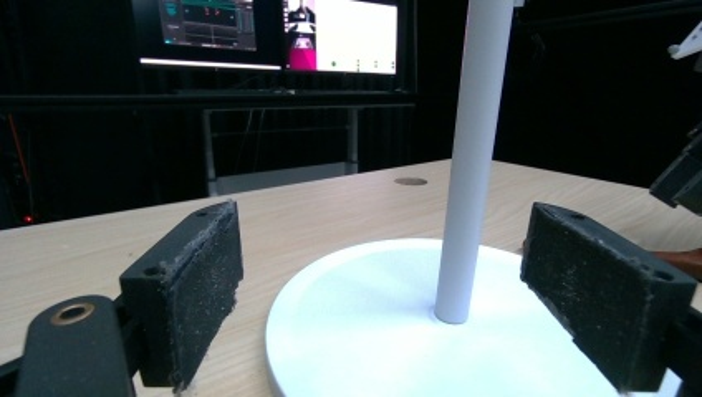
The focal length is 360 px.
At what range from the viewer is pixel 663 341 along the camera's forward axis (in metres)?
0.066

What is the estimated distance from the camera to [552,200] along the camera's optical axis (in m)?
0.454

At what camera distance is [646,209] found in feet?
1.385

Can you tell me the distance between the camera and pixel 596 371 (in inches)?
6.57

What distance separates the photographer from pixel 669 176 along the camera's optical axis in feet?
0.975

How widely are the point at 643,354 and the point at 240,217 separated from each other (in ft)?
1.207

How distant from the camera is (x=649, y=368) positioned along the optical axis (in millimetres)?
67

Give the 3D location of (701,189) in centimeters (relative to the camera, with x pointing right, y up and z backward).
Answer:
(25.2, 0.7, -25.7)

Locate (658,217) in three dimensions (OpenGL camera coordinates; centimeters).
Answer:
(34.3, -2.1, -39.9)

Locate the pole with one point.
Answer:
[472,156]

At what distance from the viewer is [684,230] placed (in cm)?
36.1

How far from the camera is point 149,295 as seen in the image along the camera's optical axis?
2.40 inches
